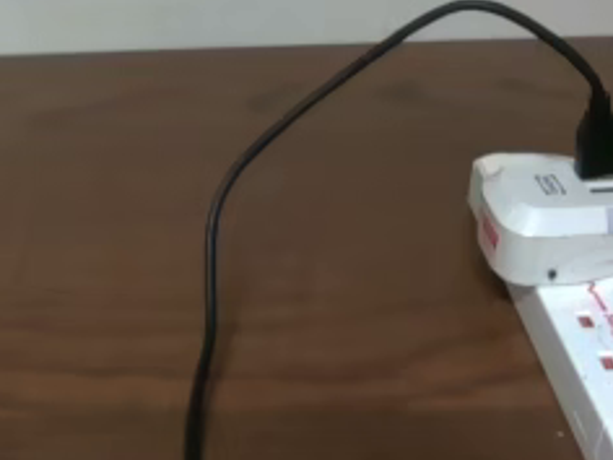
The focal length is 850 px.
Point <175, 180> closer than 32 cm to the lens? No.
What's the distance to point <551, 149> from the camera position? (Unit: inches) 19.4 in.
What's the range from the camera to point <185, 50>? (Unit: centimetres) 59.0 cm.
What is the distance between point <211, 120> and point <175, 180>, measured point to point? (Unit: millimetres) 70 mm.
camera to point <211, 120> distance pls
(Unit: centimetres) 50.7 cm.
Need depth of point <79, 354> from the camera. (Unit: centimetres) 34.1 cm.
